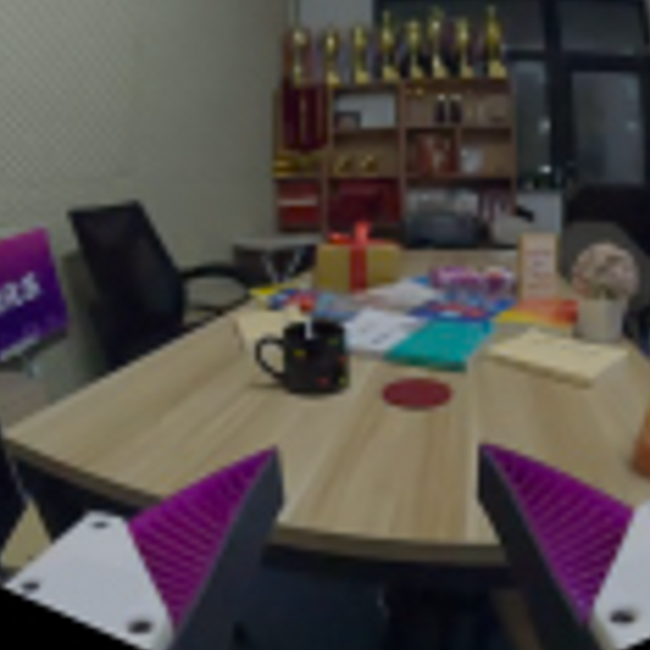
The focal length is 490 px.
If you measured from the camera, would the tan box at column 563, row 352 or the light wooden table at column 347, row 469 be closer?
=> the light wooden table
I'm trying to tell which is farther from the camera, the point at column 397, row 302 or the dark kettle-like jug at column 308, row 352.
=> the point at column 397, row 302
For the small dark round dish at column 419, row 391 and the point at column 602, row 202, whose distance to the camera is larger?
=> the point at column 602, row 202
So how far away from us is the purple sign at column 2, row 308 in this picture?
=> approx. 60.0 inches
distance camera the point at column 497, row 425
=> approx. 20.4 inches
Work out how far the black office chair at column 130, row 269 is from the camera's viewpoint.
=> approx. 72.1 inches
